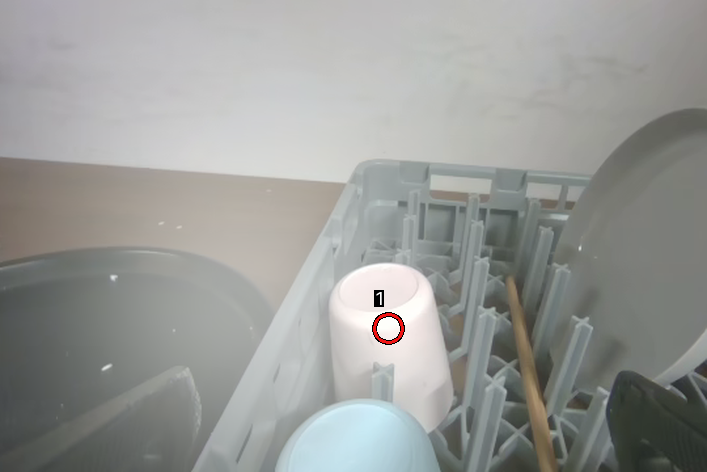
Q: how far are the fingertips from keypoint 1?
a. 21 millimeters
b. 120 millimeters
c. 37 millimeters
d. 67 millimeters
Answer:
b
